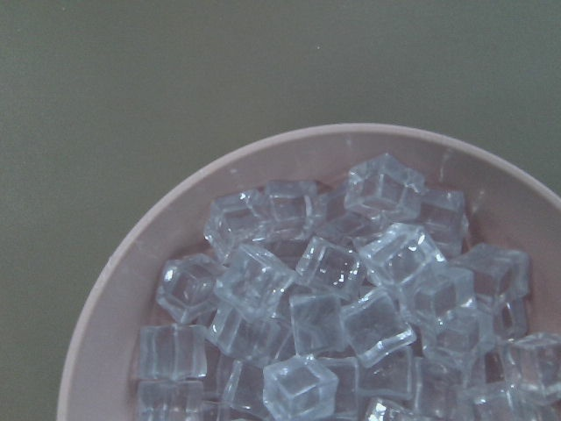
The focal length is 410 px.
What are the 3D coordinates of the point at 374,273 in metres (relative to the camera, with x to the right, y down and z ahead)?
(0.038, 0.024, 0.163)

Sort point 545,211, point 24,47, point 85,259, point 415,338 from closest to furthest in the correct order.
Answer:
1. point 545,211
2. point 415,338
3. point 85,259
4. point 24,47

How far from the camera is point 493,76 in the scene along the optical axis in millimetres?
247

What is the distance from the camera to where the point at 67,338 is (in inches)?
9.13

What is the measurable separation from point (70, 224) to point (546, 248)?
0.243 m

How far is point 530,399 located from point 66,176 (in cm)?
26.2

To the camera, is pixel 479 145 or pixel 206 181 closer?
pixel 206 181

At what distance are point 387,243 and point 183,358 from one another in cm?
9.5

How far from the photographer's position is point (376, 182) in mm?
159

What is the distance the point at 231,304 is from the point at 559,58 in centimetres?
24.6

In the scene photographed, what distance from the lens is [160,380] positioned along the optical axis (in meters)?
0.160

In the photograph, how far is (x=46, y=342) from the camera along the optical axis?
23.2 cm

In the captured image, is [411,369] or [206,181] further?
[411,369]

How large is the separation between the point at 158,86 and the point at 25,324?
16.0cm

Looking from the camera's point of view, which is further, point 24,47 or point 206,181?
point 24,47

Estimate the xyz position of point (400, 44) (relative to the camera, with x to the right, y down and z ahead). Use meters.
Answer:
(0.074, -0.104, 0.252)

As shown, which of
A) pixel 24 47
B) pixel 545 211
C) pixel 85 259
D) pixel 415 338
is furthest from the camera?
pixel 24 47

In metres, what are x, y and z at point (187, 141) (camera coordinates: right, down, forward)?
(-0.057, -0.043, 0.248)

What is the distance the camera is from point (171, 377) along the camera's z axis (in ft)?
0.530

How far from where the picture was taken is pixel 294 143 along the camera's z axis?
14.5cm

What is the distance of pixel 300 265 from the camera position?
169 millimetres

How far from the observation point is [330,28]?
0.256 metres

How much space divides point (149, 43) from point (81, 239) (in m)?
0.129
